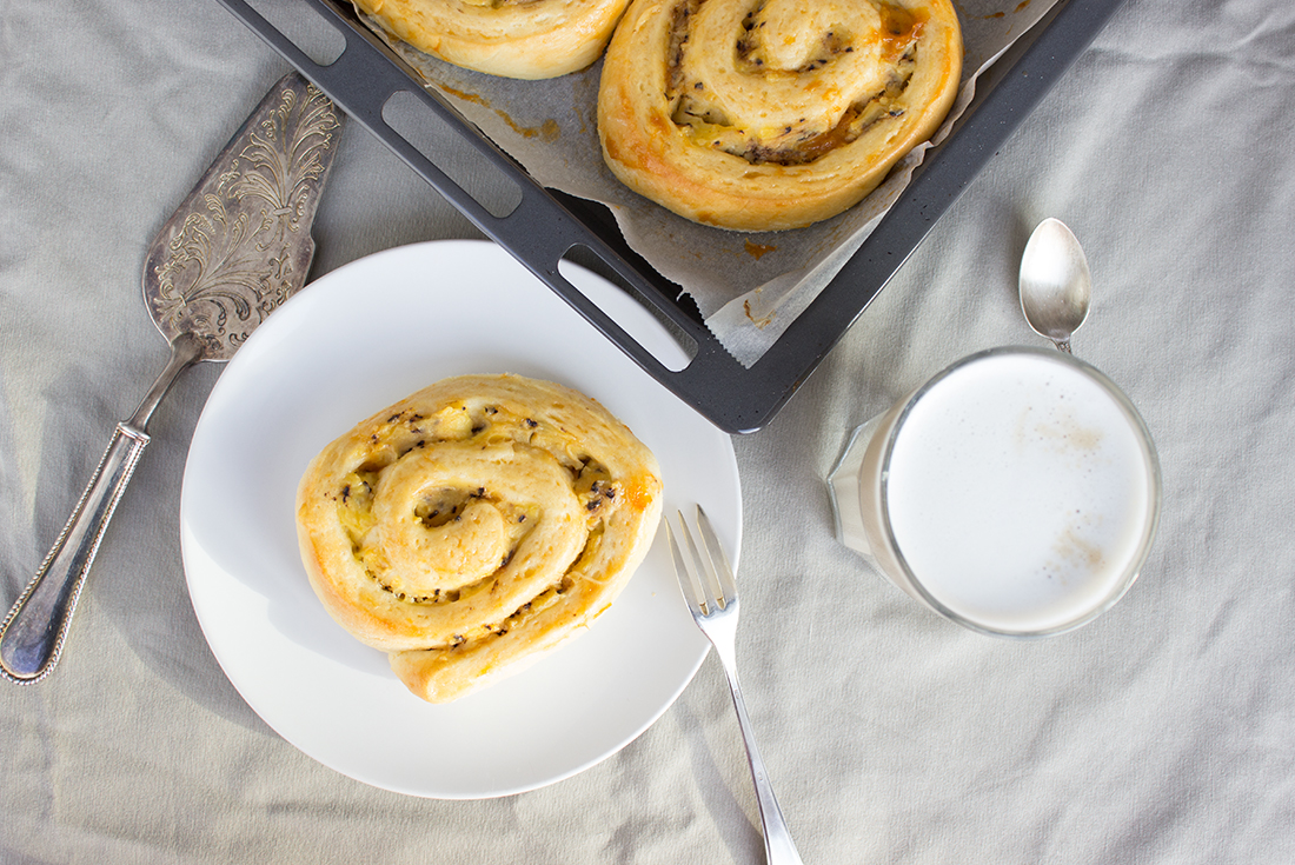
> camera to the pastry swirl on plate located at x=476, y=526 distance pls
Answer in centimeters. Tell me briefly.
Somewhere near 32.7 cm.
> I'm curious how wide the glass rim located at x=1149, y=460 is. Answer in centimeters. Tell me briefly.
About 9.0 cm.
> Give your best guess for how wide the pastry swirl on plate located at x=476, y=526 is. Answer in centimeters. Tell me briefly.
Around 12.0 cm across.
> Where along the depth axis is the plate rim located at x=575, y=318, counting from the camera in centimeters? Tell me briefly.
36.8 cm, roughly.
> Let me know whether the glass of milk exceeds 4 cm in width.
Yes.
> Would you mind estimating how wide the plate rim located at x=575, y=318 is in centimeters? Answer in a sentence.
I'd say 19.4 cm.
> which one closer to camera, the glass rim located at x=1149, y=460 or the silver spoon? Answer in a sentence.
The closer one is the glass rim.
